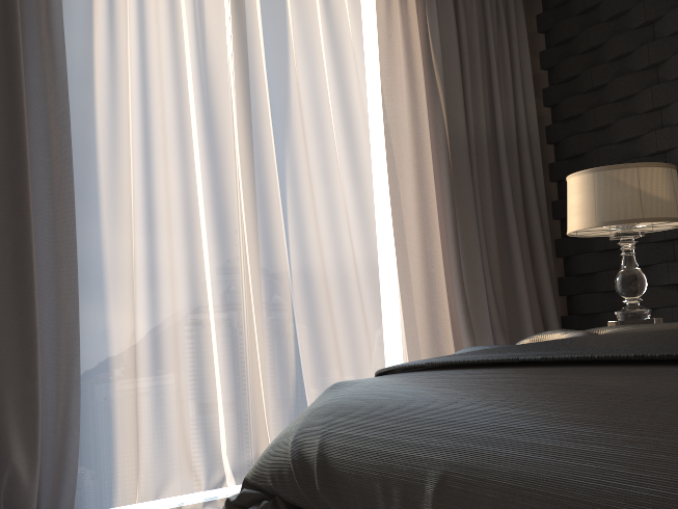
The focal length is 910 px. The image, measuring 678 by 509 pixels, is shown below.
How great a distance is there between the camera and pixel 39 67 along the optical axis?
11.1ft

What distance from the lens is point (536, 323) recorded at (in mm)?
4527

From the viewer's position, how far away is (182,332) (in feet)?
12.0

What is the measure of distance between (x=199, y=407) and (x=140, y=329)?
0.38 metres

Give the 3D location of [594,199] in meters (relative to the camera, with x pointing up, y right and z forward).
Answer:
(0.21, 0.96, 3.34)

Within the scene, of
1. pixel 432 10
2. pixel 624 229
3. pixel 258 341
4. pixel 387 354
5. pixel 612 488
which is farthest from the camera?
pixel 432 10

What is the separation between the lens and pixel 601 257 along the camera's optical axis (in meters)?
4.35

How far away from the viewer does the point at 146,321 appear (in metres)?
3.62

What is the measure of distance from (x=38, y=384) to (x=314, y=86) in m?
1.75

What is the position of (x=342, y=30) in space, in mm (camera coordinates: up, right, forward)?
(1022, 19, 4206)

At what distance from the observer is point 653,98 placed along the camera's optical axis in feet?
13.0

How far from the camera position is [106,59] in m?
3.62

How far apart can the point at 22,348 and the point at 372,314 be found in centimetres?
157

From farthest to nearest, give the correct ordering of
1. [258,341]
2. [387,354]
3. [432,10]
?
[432,10], [387,354], [258,341]

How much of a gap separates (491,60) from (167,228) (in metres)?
1.98

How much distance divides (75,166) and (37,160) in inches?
6.3

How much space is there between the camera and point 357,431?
1.83 m

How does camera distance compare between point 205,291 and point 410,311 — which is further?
point 410,311

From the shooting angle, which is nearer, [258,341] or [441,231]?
[258,341]

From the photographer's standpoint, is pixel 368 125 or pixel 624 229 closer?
pixel 624 229

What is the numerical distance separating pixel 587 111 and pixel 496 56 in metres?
0.61

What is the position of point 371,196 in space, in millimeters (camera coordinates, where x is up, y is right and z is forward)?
(264, 151, 4204)

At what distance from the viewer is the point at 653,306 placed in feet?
13.1
